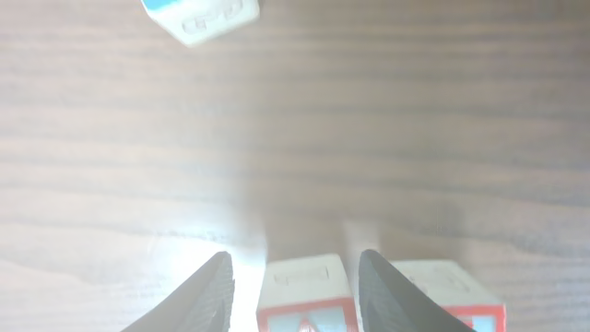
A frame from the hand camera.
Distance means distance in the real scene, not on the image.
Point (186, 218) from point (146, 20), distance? approximately 7.5 cm
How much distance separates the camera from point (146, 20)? approximately 10.9 cm
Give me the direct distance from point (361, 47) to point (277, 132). approximately 4.4 cm
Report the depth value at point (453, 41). approximately 10.9 cm
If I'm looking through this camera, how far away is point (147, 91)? approximately 11.2 cm
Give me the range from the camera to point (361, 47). approximately 11.0 cm
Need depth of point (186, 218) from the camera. approximately 11.7 cm
